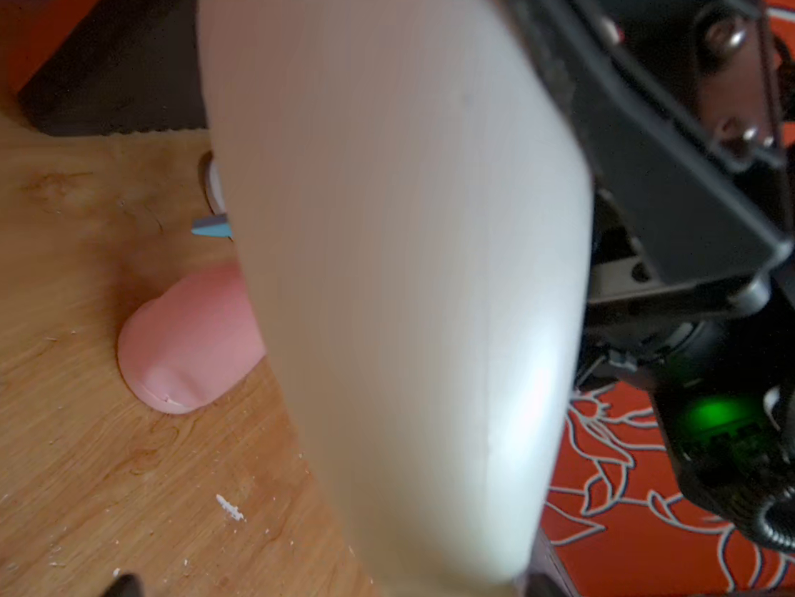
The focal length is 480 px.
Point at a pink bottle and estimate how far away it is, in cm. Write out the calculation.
Location: (192, 344)
Edge pixels: (162, 294), (227, 390)
Size in pixels = √((227 − 162)² + (390 − 294)²) = 116 px
Actual size ≈ 7.5 cm
Depth = focal length × actual size ÷ size in pixels = 480 × 7.5 ÷ 116 = 31.0 cm
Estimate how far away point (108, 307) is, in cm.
35.2
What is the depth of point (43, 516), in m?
0.273
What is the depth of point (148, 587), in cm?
30.3
